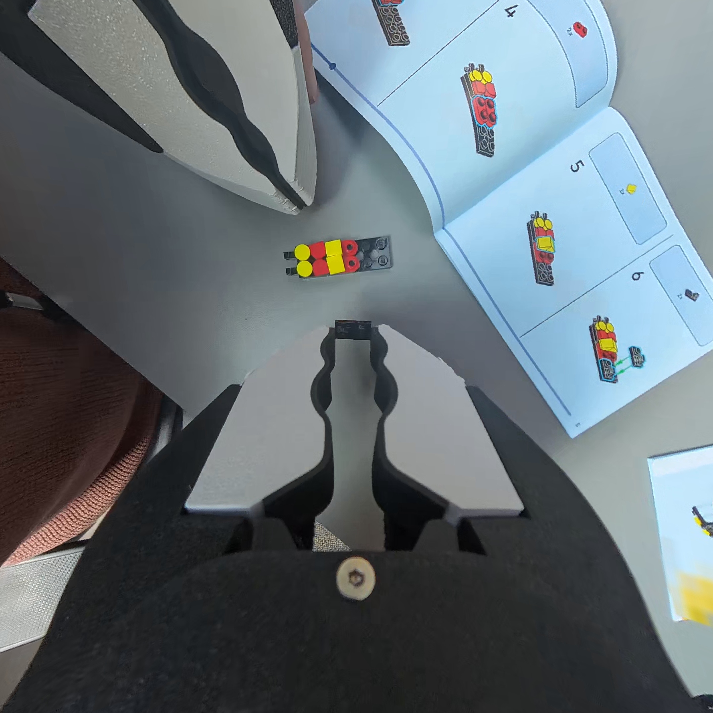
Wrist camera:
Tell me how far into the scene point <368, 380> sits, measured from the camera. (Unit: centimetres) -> Roughly 18 centimetres
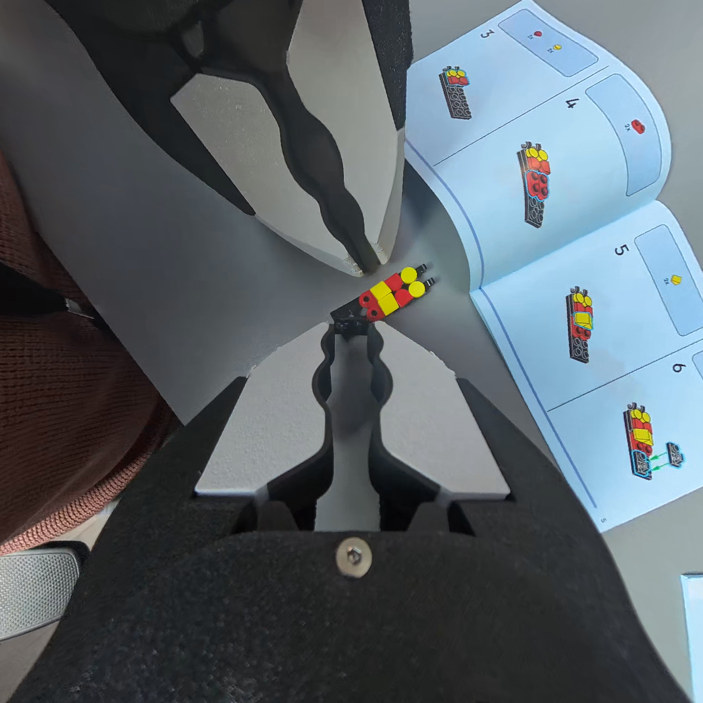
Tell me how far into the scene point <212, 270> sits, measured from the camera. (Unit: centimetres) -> Roughly 16 centimetres
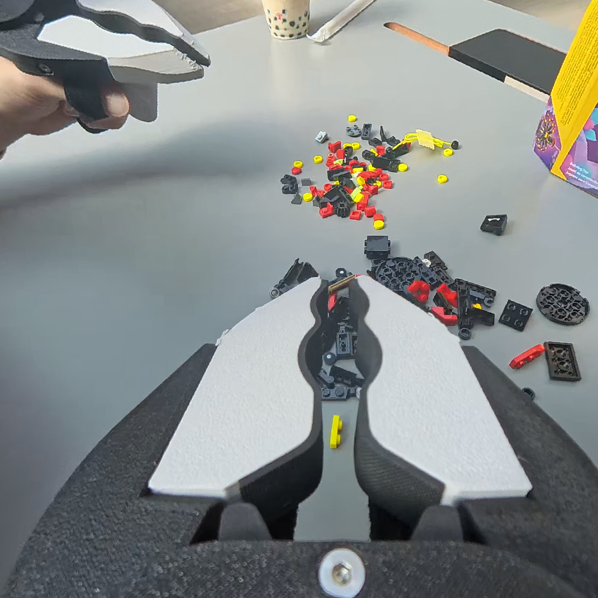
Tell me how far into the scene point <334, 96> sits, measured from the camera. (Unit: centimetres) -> Roughly 44 centimetres
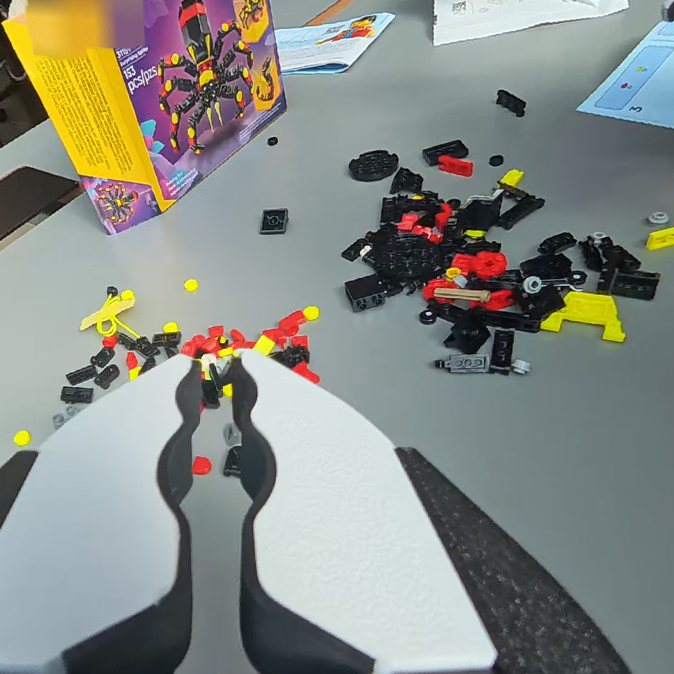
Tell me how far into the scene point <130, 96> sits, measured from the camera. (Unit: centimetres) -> Roughly 35 centimetres
